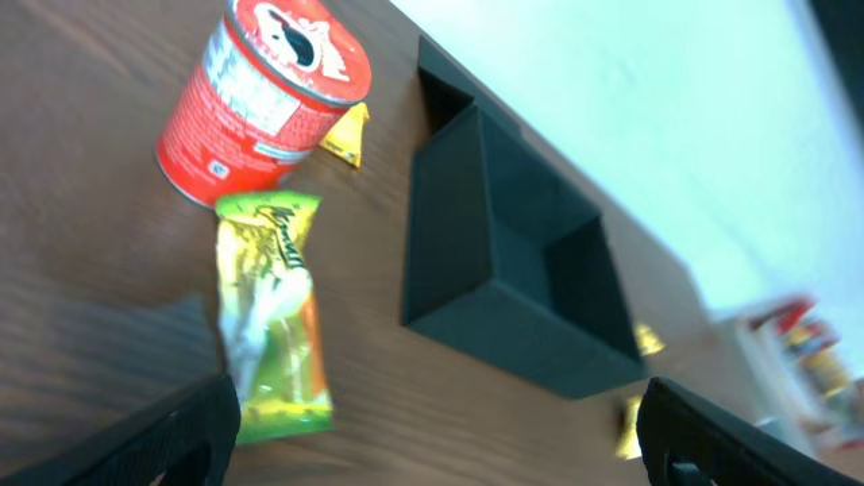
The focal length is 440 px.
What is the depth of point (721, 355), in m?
0.853
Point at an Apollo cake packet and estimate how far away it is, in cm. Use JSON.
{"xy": [267, 315], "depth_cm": 20.2}
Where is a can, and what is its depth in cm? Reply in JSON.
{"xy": [280, 78], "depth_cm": 17.7}
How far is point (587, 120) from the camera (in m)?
0.732
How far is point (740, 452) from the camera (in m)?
0.064
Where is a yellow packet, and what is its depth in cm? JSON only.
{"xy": [343, 141], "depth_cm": 32.5}
